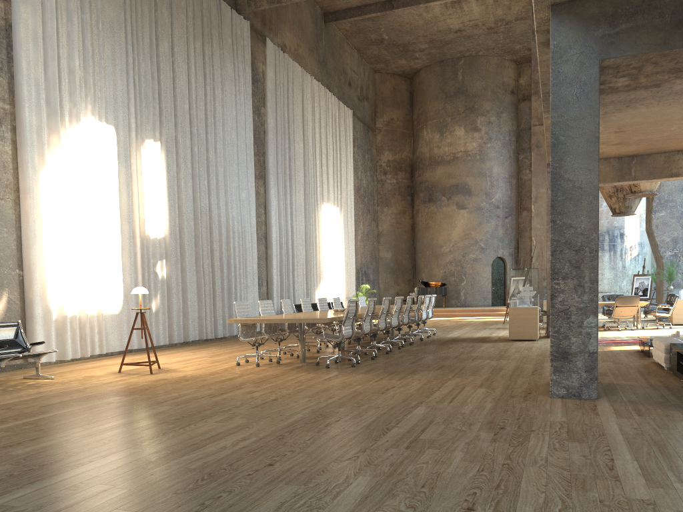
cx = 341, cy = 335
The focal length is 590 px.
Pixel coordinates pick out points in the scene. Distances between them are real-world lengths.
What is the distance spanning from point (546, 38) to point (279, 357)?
6421 millimetres

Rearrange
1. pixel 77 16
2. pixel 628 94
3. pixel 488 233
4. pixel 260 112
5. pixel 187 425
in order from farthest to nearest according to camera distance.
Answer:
pixel 488 233 > pixel 260 112 > pixel 77 16 > pixel 628 94 > pixel 187 425

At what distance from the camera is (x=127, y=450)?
430 centimetres

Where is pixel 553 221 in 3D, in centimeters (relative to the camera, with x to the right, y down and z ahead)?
(211, -113, 582)

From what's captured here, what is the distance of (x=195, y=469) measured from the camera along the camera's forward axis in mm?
3789

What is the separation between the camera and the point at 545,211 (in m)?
19.5

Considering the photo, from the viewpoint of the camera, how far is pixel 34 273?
959 centimetres

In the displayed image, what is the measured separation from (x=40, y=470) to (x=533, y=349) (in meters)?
8.79

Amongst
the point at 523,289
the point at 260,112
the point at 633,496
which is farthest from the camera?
the point at 523,289

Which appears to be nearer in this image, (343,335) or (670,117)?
(343,335)

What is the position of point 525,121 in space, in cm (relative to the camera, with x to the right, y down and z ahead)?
(859, -998, 2739)

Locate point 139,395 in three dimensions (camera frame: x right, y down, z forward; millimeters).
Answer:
(-2308, 692, 6705)

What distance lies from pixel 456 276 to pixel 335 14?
12.0 metres

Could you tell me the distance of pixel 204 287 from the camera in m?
14.2

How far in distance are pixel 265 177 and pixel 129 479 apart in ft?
49.3

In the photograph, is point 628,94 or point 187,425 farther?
point 628,94

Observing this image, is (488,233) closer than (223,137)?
No

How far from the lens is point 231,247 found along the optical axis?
49.9ft

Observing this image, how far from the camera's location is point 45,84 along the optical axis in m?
9.90

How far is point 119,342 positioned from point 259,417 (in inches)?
280

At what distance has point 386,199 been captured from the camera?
2842cm

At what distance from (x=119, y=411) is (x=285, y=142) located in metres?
14.3

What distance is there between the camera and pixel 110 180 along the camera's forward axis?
443 inches
